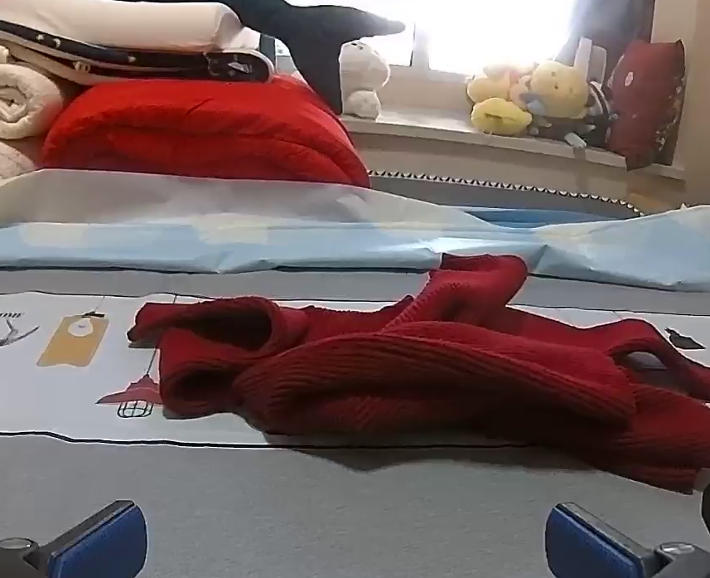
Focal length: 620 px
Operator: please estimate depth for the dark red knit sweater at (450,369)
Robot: Its depth is about 47.8 cm.
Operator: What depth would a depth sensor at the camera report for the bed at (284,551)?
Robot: 39.7 cm or so.
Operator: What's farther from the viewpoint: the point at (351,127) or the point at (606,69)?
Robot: My answer is the point at (606,69).
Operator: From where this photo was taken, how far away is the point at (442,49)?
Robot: Roughly 241.4 cm.
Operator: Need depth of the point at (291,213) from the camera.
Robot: 108.0 cm, roughly.
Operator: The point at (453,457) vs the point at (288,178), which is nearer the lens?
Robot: Going with the point at (453,457).
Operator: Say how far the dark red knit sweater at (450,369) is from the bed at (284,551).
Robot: Estimated: 18.9 cm.
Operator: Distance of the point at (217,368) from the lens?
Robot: Roughly 54.8 cm.
